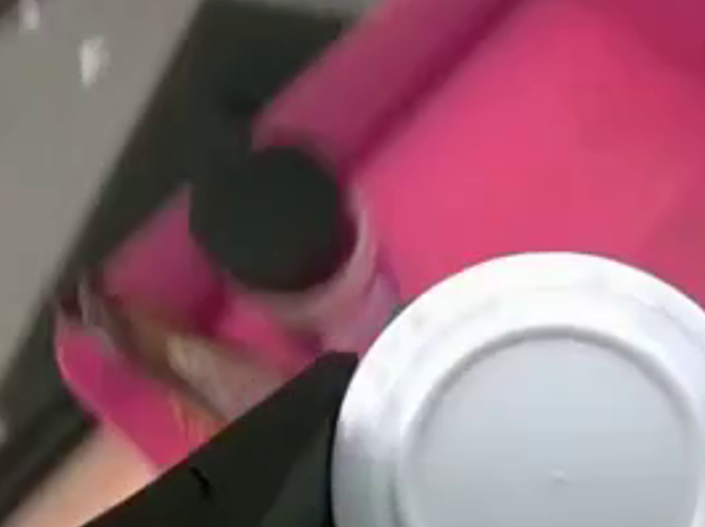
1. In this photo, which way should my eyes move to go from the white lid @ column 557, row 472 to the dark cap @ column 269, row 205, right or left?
Left
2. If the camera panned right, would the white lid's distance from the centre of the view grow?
No
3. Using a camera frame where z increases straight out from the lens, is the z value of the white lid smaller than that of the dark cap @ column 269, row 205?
Yes
